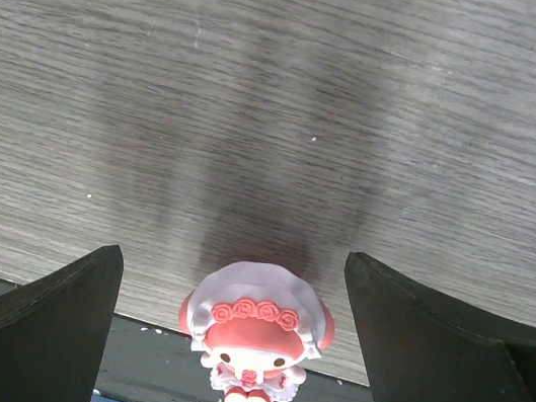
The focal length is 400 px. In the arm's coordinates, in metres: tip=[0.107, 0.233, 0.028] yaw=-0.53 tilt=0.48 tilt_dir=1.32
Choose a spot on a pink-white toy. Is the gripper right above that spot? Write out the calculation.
Pink-white toy: pixel (255, 320)
Where the gripper would land: (231, 262)
Offset right in the picture ~ 0.012 m
Offset up in the picture ~ -0.012 m
Picture right, in the arm's axes = (cos(yaw), sin(yaw)) = (cos(-0.53), sin(-0.53)) = (0.863, -0.506)
Picture up, in the arm's axes = (-sin(yaw), cos(yaw)) = (0.506, 0.863)
Move = offset right * picture right + offset up * picture up = 0.012 * (0.863, -0.506) + (-0.012) * (0.506, 0.863) = (0.004, -0.016) m
Target = tip + move = (0.107, 0.233) + (0.004, -0.016) = (0.111, 0.217) m
Length of the move = sqrt(0.004**2 + (-0.016)**2) = 0.016 m
Lined up (within 0.02 m)? 0.016 < 0.02, so yes
